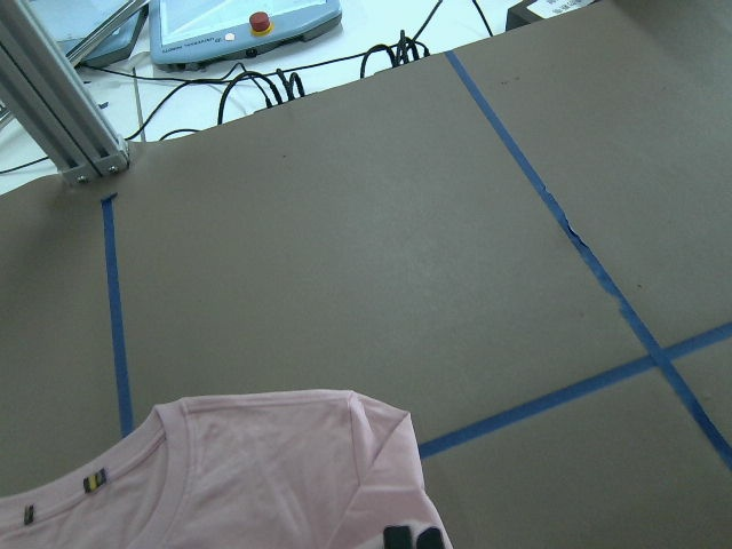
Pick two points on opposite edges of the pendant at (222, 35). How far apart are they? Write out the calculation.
Real span ~ 26.9 cm
Endpoints: (149, 35), (320, 35)
Span in pixels = 320 - 149 = 171 px
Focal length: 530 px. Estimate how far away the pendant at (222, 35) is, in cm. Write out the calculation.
Depth = focal length * real span / span in pixels = 530 * 26.9 / 171 = 83.4 cm
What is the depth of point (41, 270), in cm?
50.1
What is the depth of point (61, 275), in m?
0.496
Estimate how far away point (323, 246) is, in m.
0.481
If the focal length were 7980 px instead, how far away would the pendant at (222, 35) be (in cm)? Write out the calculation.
Depth = focal length * real span / span in pixels = 7980 * 26.9 / 171 = 1255.3 cm
